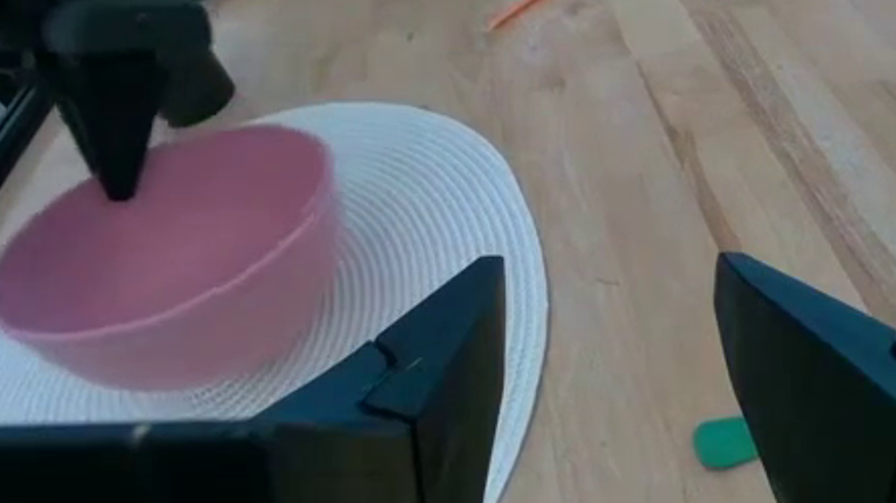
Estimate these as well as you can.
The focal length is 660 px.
Tell me if the green utensil is further right than the fingers. Write 1 for yes and 0 for no.
1
Determine if the end effector, advanced 14 cm along its pointing direction, would still be short of the green utensil. Write 1 for yes and 0 for no.
0
Which way, up or down in the wrist camera picture, should the jaws move so they point straight at the green utensil?
down
